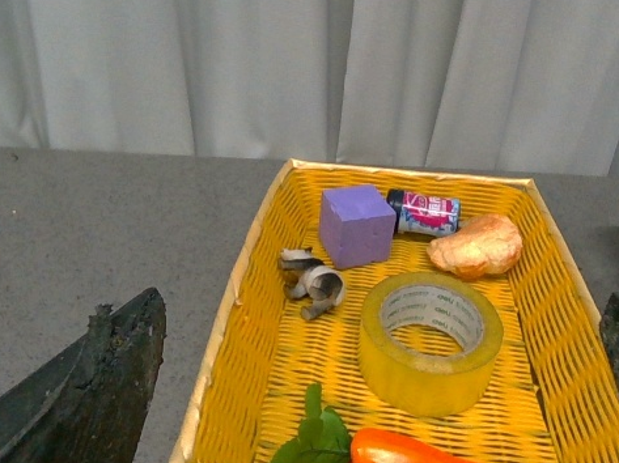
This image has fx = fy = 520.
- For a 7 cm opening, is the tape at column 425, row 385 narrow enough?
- no
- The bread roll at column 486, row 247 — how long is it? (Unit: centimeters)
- About 9 cm.
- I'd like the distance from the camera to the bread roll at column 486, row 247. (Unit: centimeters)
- Its depth is about 49 cm.
